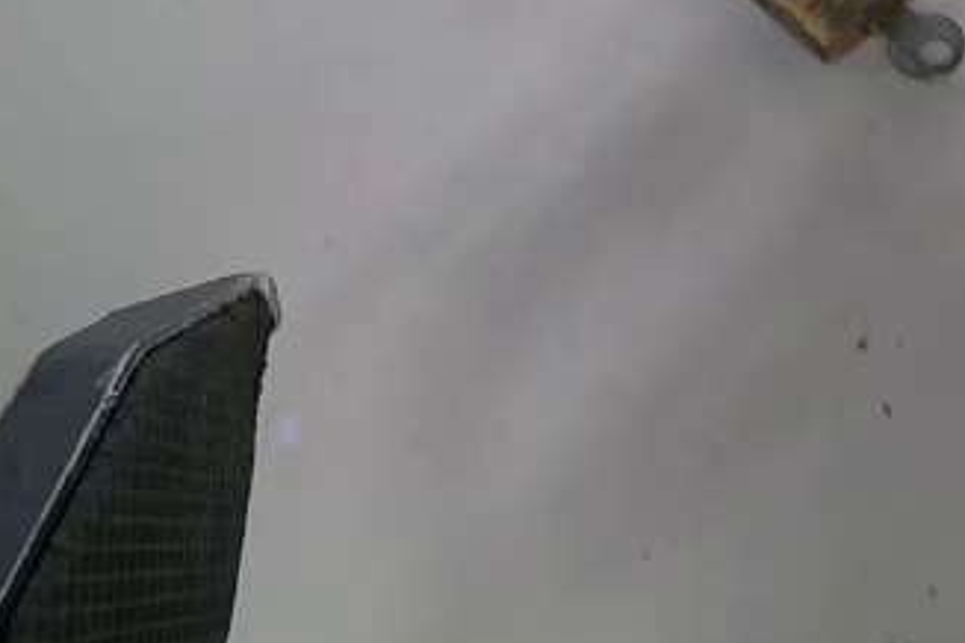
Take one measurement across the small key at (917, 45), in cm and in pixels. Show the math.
Real size: about 1.1 cm
Edges: (889, 45), (963, 45)
Size in pixels = 963 - 889 = 74 px
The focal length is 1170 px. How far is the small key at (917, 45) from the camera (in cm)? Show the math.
Distance = focal length * real size / size in pixels = 1170 * 1.1 / 74 = 17.4 cm
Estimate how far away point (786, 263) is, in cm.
17.1
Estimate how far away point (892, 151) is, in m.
0.17
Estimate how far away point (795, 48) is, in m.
0.19
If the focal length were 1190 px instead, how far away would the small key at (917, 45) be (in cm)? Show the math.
Distance = focal length * real size / size in pixels = 1190 * 1.1 / 74 = 17.7 cm
